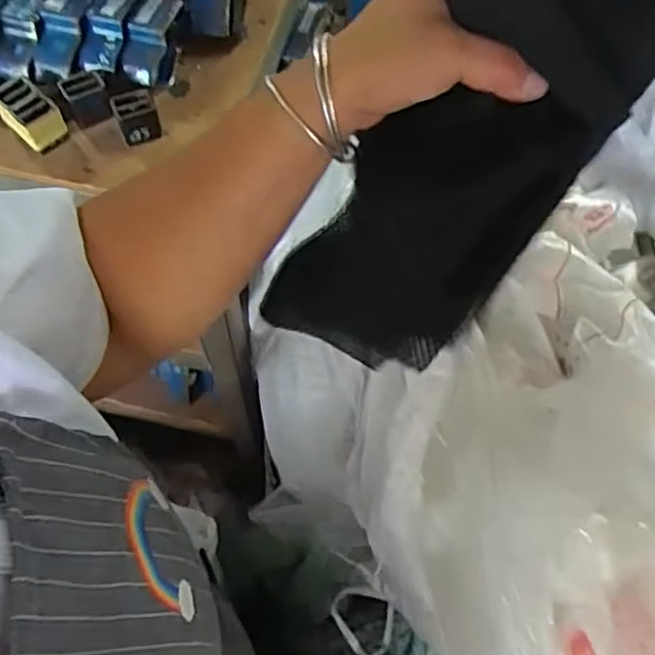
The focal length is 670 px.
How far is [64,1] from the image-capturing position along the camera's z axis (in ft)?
1.639

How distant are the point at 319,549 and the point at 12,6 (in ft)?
1.966

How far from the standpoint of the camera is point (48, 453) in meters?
0.256

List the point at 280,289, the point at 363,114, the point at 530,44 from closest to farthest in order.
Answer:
the point at 530,44, the point at 363,114, the point at 280,289

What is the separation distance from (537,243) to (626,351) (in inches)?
5.18

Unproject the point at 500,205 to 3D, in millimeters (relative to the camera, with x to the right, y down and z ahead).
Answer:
(84, -59, 323)

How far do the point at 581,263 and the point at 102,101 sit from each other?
1.478 feet

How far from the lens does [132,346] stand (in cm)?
40.3

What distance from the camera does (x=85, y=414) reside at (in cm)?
29.9

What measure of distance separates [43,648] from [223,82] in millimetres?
469

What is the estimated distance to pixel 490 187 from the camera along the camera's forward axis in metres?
0.325

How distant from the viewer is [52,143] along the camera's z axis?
0.499 metres

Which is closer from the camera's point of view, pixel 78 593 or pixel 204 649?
pixel 78 593

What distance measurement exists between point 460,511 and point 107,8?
471 millimetres

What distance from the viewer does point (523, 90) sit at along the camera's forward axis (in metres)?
0.337

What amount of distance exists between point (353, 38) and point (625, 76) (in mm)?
136

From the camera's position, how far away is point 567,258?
64.3 cm

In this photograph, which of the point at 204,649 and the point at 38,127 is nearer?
the point at 204,649

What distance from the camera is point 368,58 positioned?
0.342 meters

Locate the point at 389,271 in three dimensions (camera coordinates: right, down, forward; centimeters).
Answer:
(3.3, -3.0, 35.3)

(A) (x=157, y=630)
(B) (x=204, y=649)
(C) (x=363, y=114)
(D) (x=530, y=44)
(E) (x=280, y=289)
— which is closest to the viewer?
(A) (x=157, y=630)

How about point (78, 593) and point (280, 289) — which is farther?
point (280, 289)

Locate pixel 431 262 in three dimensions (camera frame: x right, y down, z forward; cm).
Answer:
(5.3, -3.3, 34.0)
